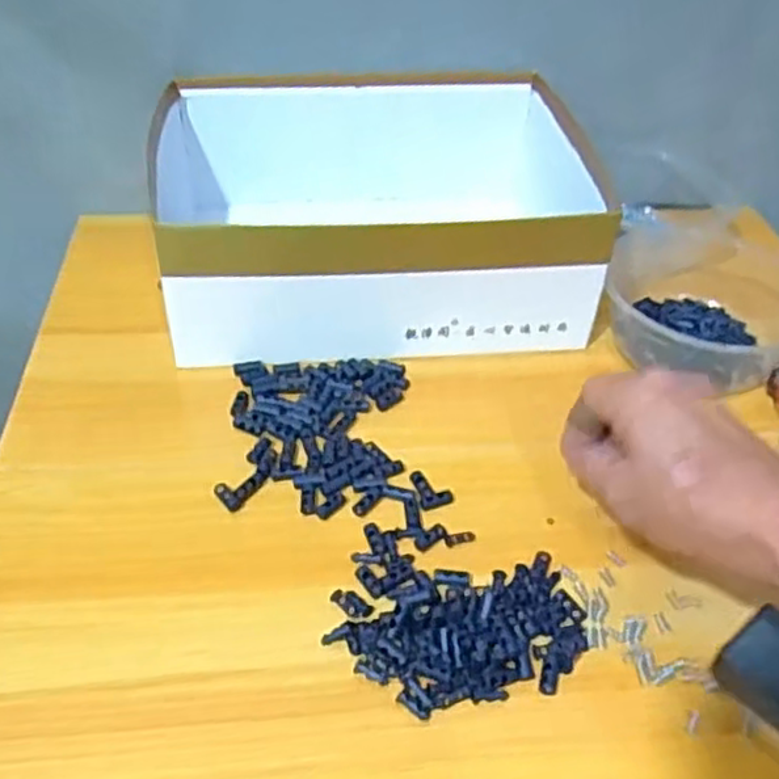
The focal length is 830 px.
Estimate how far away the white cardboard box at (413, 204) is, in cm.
61.9
